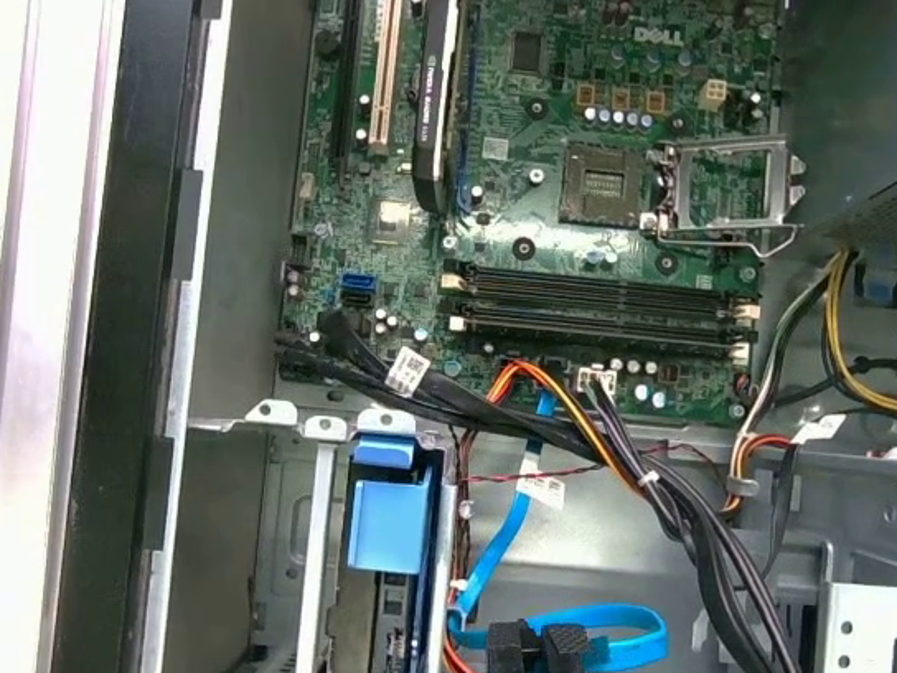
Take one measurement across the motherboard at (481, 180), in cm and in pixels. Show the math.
Real size: about 24.4 cm
Opposite edges: (303, 158), (782, 217)
Size in pixels = sqrt((782 - 303)^2 + (217 - 158)^2) = 483 px
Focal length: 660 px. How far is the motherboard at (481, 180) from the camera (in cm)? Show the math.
Distance = focal length * real size / size in pixels = 660 * 24.4 / 483 = 33.3 cm
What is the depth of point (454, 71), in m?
0.273
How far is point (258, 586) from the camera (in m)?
0.343
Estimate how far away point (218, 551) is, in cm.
28.3
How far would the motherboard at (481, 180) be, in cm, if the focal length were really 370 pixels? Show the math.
Distance = focal length * real size / size in pixels = 370 * 24.4 / 483 = 18.7 cm
